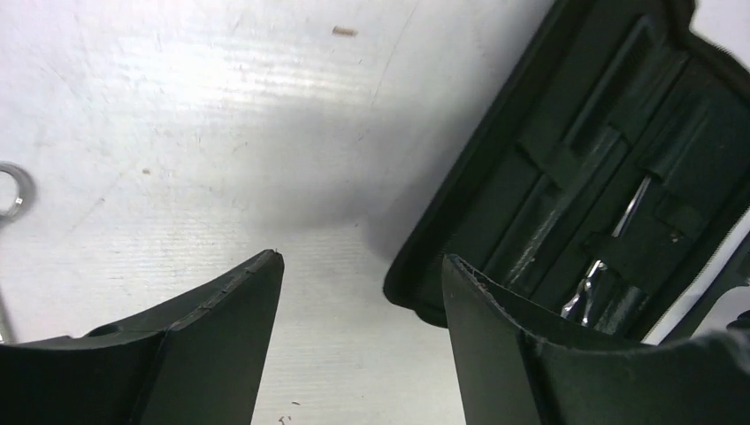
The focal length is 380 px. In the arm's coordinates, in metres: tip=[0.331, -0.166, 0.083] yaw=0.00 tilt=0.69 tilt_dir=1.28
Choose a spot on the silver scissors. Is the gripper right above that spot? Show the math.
Silver scissors: pixel (24, 203)
Where the gripper would land: (336, 218)
Error right in the picture ≈ -0.153 m
Error up in the picture ≈ 0.015 m
Picture right, in the arm's axes = (cos(yaw), sin(yaw)) = (cos(0.00), sin(0.00)) = (1.000, 0.000)
Picture up, in the arm's axes = (-sin(yaw), cos(yaw)) = (0.000, 1.000)
Move = error right × picture right + error up × picture up = -0.153 × (1.000, 0.000) + 0.015 × (0.000, 1.000) = (-0.153, 0.015) m
Goal = tip + move = (0.331, -0.166) + (-0.153, 0.015) = (0.178, -0.151) m
Length of the move = √((-0.153)² + 0.015²) = 0.154 m
Lined up (within 0.02 m)? 0.154 ≥ 0.02, so no
